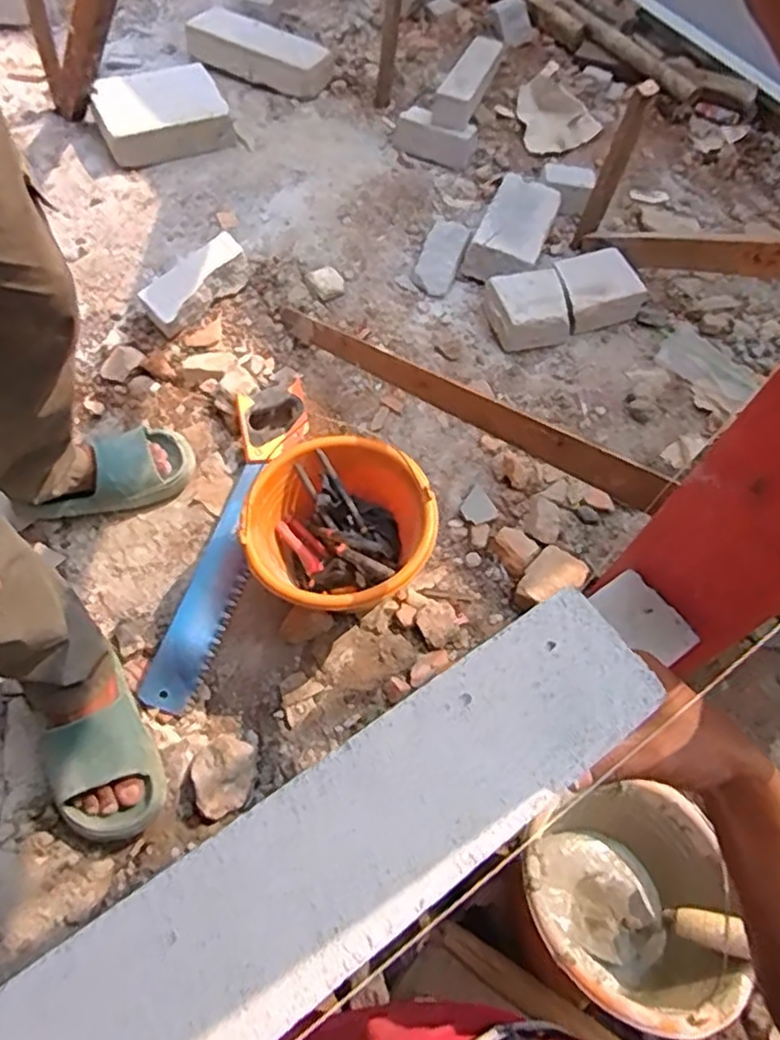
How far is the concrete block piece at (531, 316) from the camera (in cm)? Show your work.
Endpoints: (485, 316), (567, 303)
Real span: about 15.3 cm
Span in pixels = sqrt((567 - 485)^2 + (316 - 303)^2) = 83 px
Focal length: about 690 px
Distance from the camera = focal length * real span / span in pixels = 690 * 15.3 / 83 = 127.2 cm
